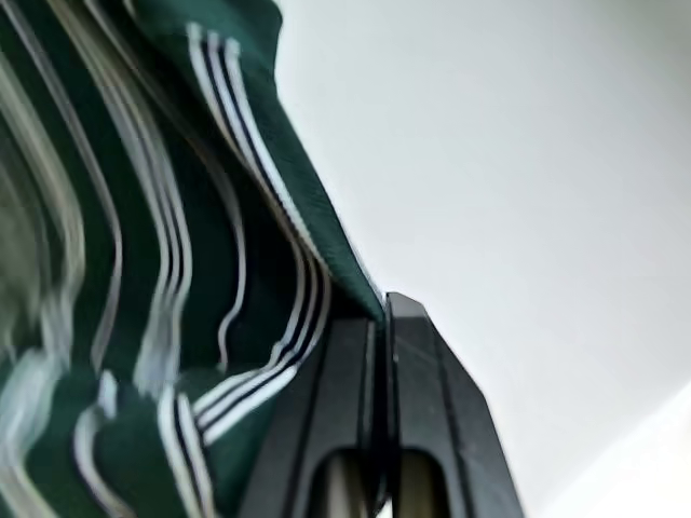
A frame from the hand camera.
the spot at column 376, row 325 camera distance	7.8 centimetres
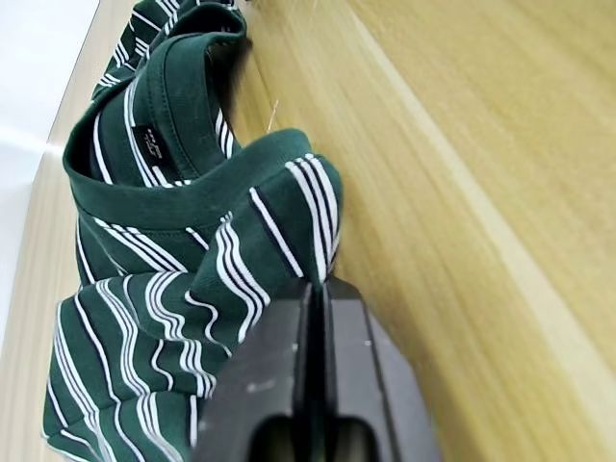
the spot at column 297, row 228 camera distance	9.6 centimetres
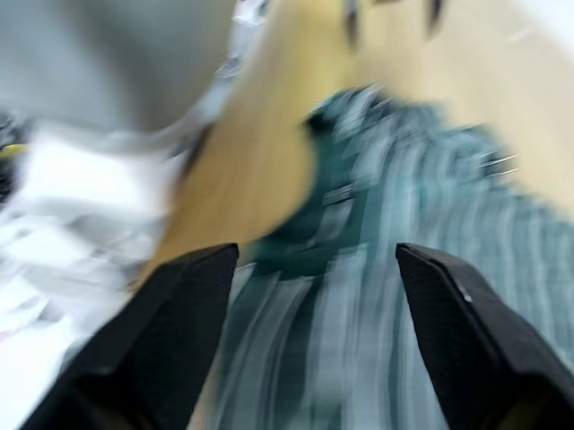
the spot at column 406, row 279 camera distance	9.2 centimetres
